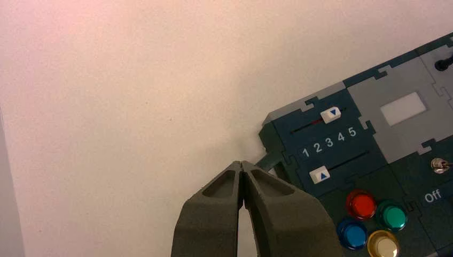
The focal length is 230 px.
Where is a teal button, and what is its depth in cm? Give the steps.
Pixel: (393, 215)
Opposite edges: (383, 217), (406, 217)
Apparent size = 406 − 383 = 23 px
Real size ≈ 2.4 cm
Distance = focal length × real size ÷ apparent size = 230 × 2.4 ÷ 23 = 24.0 cm
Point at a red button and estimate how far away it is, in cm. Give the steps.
Pixel: (360, 203)
Opposite edges: (361, 189), (361, 219)
Apparent size = 219 − 189 = 30 px
Real size ≈ 3.2 cm
Distance = focal length × real size ÷ apparent size = 230 × 3.2 ÷ 30 = 24.5 cm
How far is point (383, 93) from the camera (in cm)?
27.6
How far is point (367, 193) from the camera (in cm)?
25.5
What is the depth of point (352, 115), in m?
0.272
